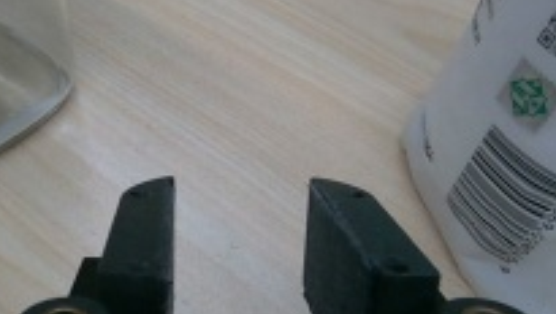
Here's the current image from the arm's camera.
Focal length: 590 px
The surface at (516,14) is how far from the camera (cm)?
Answer: 14.0cm.
Tell me how far into the scene the surface at (98,39) sits, measured from the camera. [cm]
Answer: 21.6cm.
Is the surface at (389,299) farther from the camera than the surface at (77,155), or is it the other way around?
Answer: The surface at (77,155).
Work out which of the surface at (511,125) and the surface at (237,85) is closer to the camera.
Answer: The surface at (511,125).
Say the depth of the surface at (272,296). [cm]
Answer: 15.9cm.
